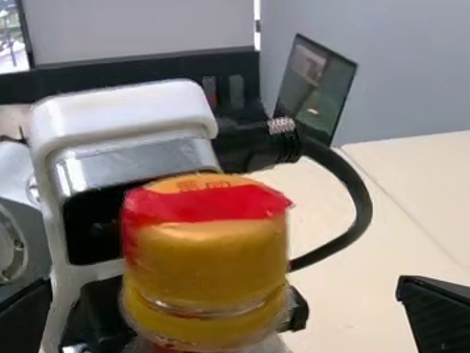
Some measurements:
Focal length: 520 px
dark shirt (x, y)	not found
